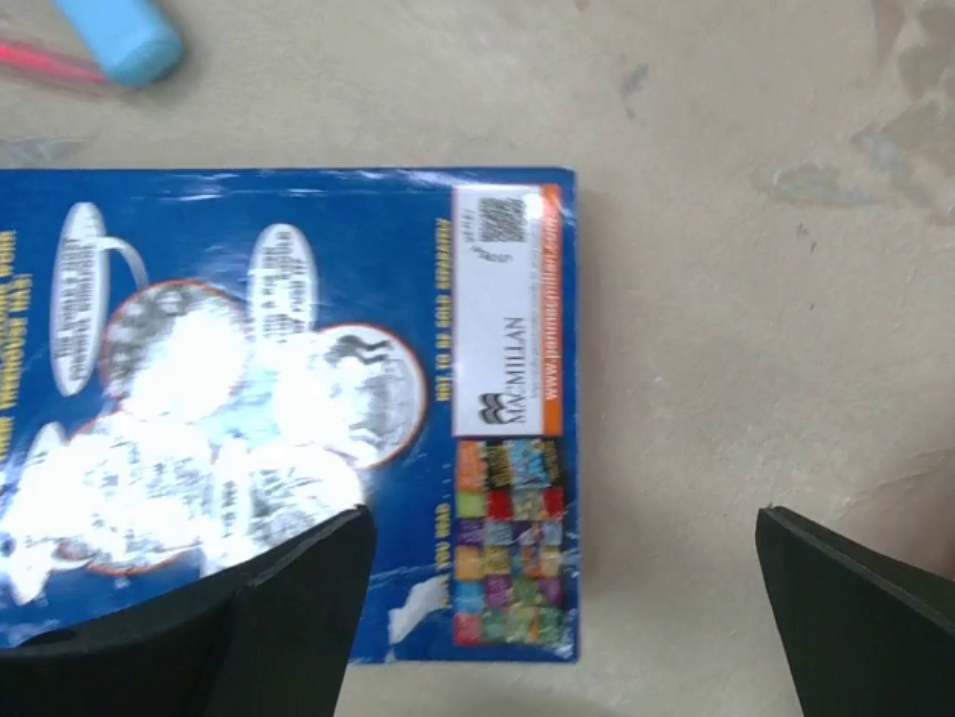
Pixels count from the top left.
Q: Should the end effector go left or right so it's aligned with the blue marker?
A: left
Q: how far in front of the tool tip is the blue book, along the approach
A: 4.8 cm
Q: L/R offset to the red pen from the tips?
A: left 16.3 cm
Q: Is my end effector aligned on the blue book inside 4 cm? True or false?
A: false
